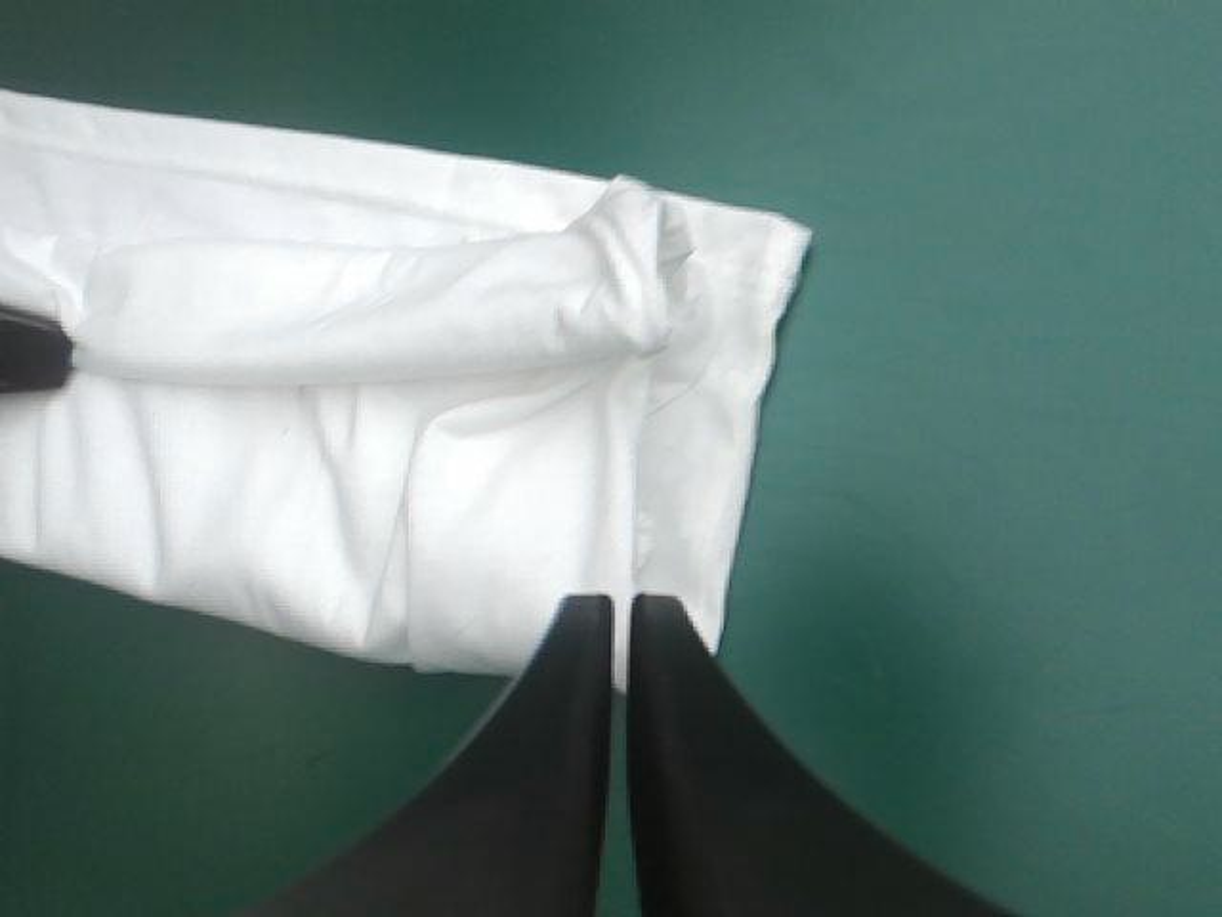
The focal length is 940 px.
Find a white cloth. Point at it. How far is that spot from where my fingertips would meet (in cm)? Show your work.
Where the fingertips would meet: at (619, 661), depth ~ 12.2 cm
White cloth: at (396, 396), depth ~ 31.7 cm
Forward = object depth - fingertip depth = 31.7 - 12.2 = 19.5 cm
Right of the fingertips ~ -7.3 cm
Down from the fingertips ~ -3.8 cm
Distance = sqrt(forward**2 + right**2 + down**2) = sqrt(19.5**2 + (-7.3)**2 + (-3.8)**2) = 21.2 cm
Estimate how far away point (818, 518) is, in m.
0.280
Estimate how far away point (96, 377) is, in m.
0.352
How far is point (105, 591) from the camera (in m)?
0.337
